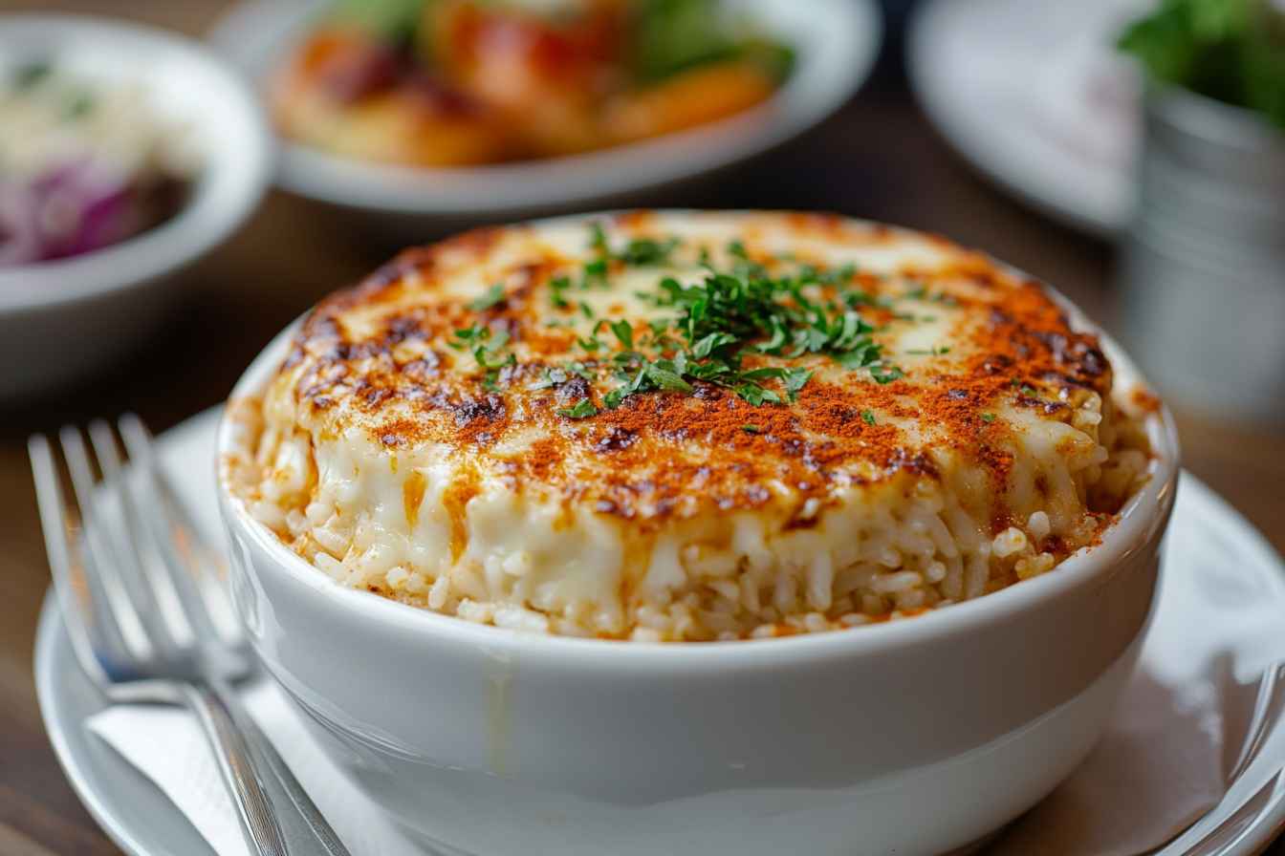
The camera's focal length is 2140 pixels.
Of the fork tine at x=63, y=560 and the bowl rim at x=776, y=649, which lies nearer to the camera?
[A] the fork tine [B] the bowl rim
[B]
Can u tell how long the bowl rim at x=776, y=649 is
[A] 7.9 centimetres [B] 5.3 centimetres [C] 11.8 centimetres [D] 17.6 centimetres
[C]
